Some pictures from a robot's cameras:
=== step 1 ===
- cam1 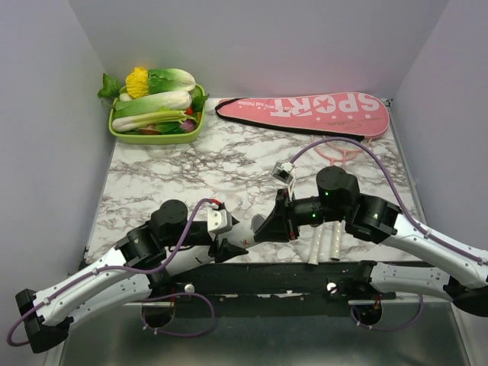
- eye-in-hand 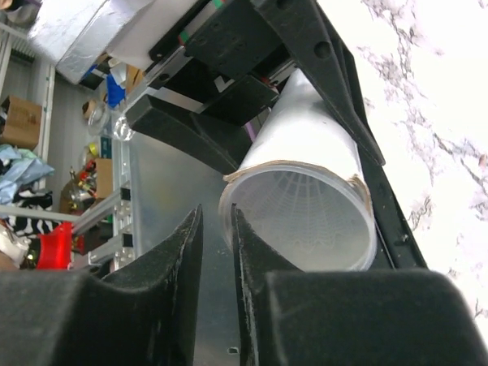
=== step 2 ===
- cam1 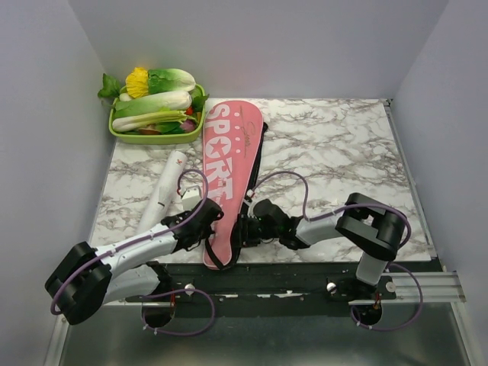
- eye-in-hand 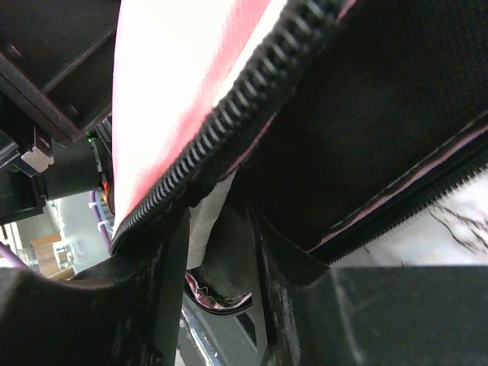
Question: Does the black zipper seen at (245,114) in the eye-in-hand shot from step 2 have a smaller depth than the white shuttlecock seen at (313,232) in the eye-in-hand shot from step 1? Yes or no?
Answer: yes

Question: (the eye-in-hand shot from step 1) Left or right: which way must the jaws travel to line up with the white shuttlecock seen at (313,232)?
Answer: right

